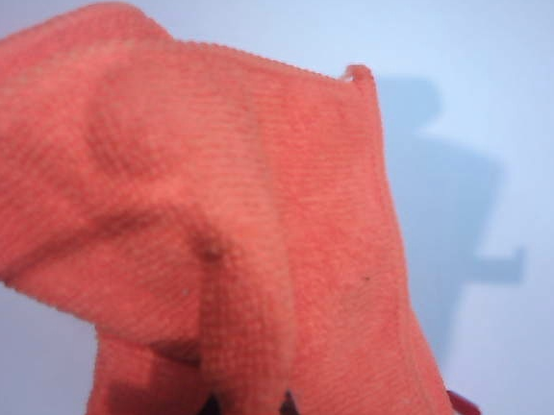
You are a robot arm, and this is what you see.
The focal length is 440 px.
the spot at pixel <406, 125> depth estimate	27 centimetres
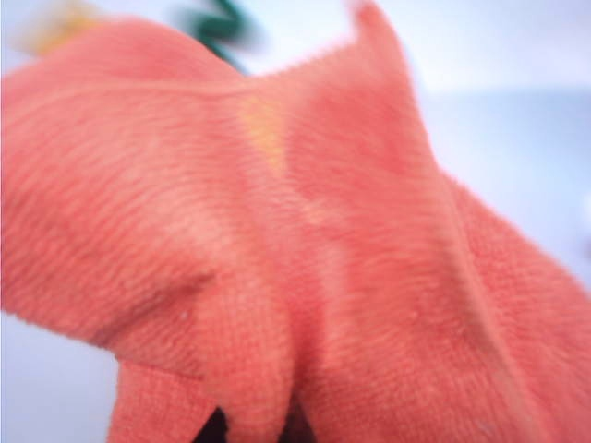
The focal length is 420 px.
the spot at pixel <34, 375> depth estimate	17 centimetres
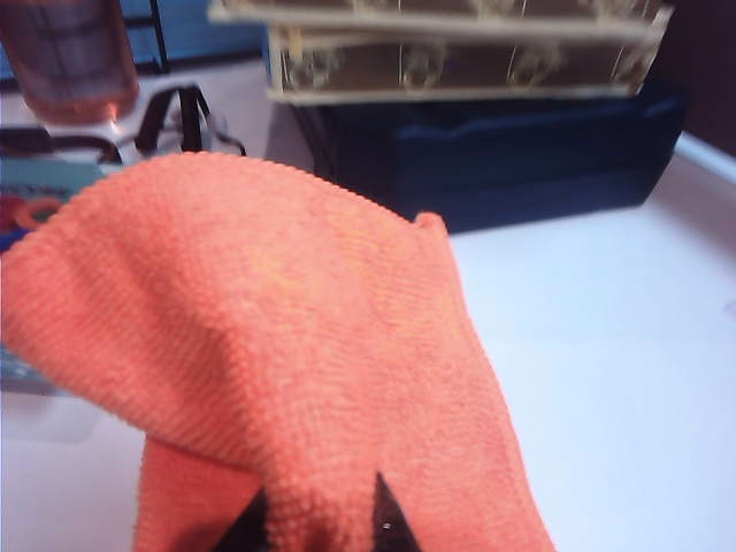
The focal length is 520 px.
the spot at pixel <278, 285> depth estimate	10 centimetres
